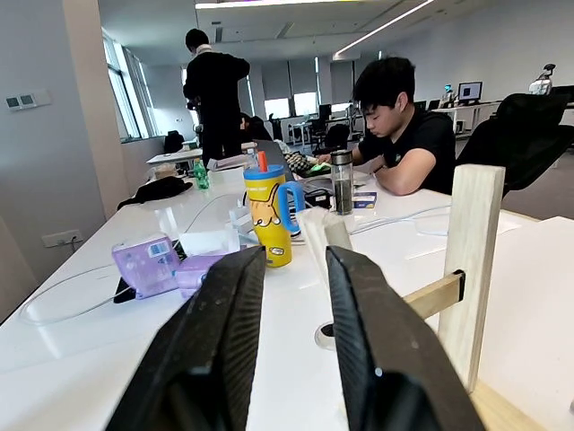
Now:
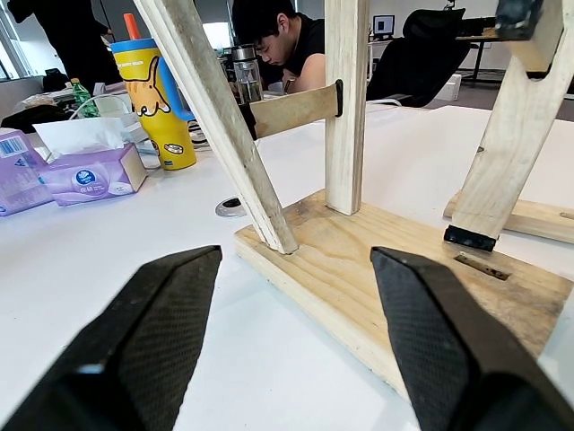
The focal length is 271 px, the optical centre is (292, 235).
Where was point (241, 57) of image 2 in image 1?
[339, 161]
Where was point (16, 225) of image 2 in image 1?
[150, 314]
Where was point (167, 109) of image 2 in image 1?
[277, 221]
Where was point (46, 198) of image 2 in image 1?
[172, 287]
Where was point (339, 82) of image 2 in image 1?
[461, 274]
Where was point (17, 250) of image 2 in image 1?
hidden
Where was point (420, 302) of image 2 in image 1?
on the gripper
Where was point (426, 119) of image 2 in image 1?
[534, 235]
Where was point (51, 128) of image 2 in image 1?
[190, 237]
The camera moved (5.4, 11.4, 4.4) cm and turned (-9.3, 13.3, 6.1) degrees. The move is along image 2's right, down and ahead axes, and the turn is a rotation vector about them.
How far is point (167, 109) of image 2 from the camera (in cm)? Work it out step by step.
Same point in image 1: (277, 221)
Lens distortion: small
Corrected for the turn = (277, 221) rotated by (9.3, -13.3, -6.1) degrees = (207, 180)
Parallax in y = 180 − 109 = 71 px
Pixels from centre = 180 − 235 = -55 px
Depth = (focal length × move down − pixels from centre × move ahead) / parallax = (271 × 11.4 − (-55) × 4.4) / 71 = (3089.4 − (-242)) / 71 = 3331.4 / 71 = 46.9 cm
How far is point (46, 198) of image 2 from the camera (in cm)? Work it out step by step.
Same point in image 1: (172, 287)
Lens distortion: small
Corrected for the turn = (172, 287) rotated by (9.3, -13.3, -6.1) degrees = (96, 264)
Parallax in y = 264 − 198 = 66 px
Pixels from centre = 264 − 235 = 29 px
Depth = (focal length × move down − pixels from centre × move ahead) / parallax = (271 × 11.4 − 29 × 4.4) / 66 = (3089.4 − 127.6) / 66 = 2961.8 / 66 = 44.9 cm
